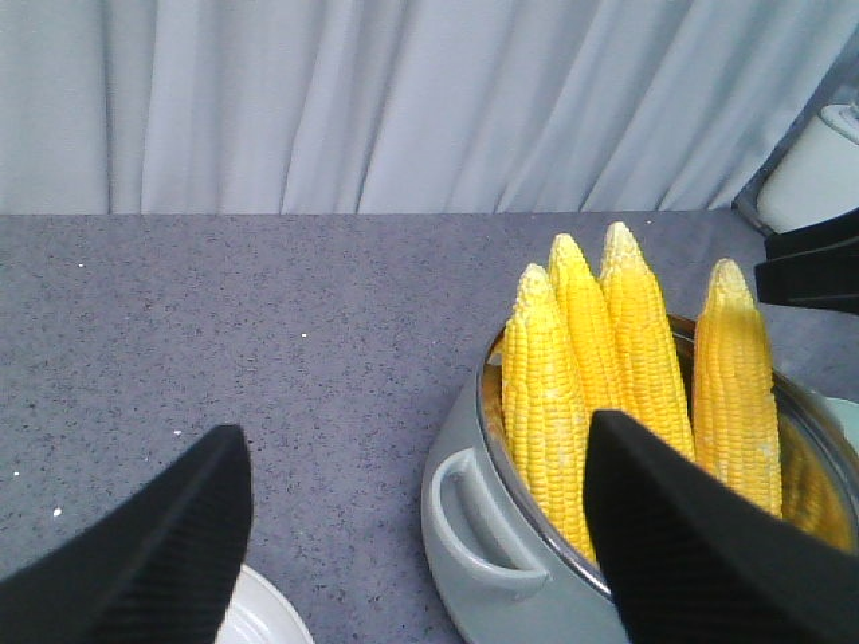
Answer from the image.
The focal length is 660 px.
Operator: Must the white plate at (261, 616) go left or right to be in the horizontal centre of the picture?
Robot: right
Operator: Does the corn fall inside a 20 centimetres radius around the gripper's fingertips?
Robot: No.
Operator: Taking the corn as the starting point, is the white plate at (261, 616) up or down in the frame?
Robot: down
